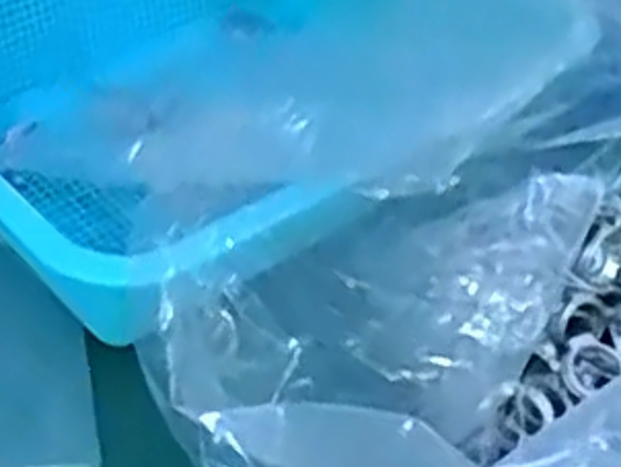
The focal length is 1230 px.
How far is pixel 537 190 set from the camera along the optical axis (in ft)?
1.338

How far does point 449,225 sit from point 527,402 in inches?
2.67

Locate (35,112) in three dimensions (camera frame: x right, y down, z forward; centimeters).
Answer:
(-11.0, -4.9, 48.7)

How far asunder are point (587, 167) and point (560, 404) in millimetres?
80

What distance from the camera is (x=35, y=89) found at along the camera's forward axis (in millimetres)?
491

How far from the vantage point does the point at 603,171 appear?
16.07 inches

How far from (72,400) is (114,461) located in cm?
3.1

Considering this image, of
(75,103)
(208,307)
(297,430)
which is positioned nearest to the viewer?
(297,430)

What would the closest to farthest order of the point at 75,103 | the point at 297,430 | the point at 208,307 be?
the point at 297,430, the point at 208,307, the point at 75,103

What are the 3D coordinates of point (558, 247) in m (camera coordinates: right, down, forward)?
(0.081, 0.005, 0.407)

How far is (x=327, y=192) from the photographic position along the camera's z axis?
1.357 feet

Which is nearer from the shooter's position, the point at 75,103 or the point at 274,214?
the point at 274,214

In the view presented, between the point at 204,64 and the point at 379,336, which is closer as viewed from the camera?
the point at 379,336

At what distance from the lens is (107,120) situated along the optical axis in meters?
0.496

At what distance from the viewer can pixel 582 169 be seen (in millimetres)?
408

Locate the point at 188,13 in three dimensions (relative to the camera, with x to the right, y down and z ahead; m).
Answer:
(-0.053, -0.096, 0.535)

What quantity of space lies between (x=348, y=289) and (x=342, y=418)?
0.395ft

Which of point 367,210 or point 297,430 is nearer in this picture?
point 297,430

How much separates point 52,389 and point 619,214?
0.206 metres

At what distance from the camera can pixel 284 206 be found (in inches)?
16.27

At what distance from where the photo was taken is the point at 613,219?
0.407m

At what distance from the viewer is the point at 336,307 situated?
401 mm

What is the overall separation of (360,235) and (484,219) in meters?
0.041
